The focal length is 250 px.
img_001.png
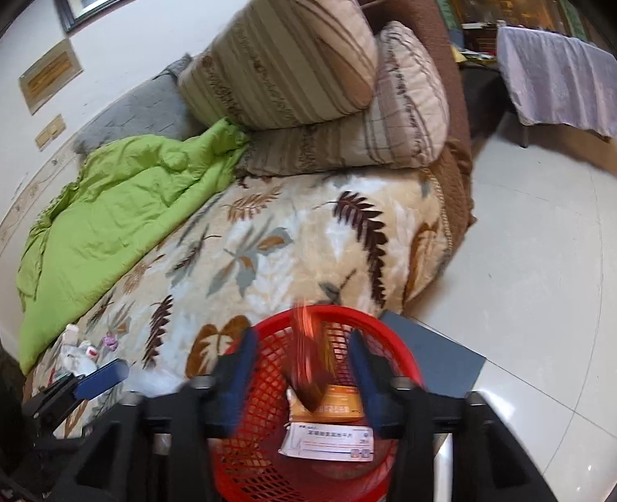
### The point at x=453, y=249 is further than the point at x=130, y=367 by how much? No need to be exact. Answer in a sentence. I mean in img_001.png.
The camera's distance to the point at x=453, y=249 is greater than its distance to the point at x=130, y=367 by 19 cm.

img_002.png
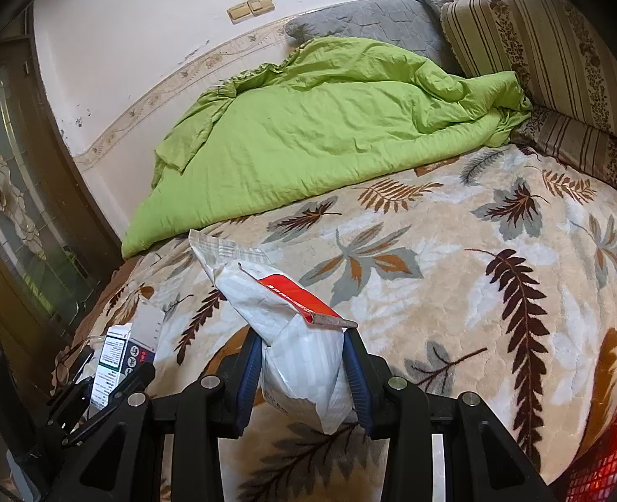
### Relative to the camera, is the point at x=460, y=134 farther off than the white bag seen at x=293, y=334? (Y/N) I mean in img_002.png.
Y

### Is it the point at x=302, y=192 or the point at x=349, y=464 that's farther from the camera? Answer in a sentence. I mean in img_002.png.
Of the point at x=302, y=192 and the point at x=349, y=464, the one farther from the camera is the point at x=302, y=192.

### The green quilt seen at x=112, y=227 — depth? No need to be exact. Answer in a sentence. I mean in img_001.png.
The range from the camera to the green quilt seen at x=112, y=227 is 66 cm.

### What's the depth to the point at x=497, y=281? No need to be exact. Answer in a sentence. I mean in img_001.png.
The point at x=497, y=281 has a depth from the camera of 60 cm.

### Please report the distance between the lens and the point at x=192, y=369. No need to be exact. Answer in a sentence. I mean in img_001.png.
From the look of it, the point at x=192, y=369 is 26 cm from the camera.

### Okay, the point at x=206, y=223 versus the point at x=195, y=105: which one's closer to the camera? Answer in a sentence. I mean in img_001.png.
Looking at the point at x=206, y=223 and the point at x=195, y=105, the camera sits closer to the point at x=206, y=223.

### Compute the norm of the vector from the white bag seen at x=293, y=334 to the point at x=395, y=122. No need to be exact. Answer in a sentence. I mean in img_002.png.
The white bag seen at x=293, y=334 and the point at x=395, y=122 are 64 cm apart.

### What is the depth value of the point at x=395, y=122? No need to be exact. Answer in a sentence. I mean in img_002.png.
The point at x=395, y=122 has a depth from the camera of 57 cm.

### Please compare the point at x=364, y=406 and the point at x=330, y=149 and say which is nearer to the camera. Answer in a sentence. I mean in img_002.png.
Of the point at x=364, y=406 and the point at x=330, y=149, the lower depth value goes to the point at x=364, y=406.

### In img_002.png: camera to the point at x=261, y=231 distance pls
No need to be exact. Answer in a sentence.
Measured from the camera, the point at x=261, y=231 is 50 cm away.

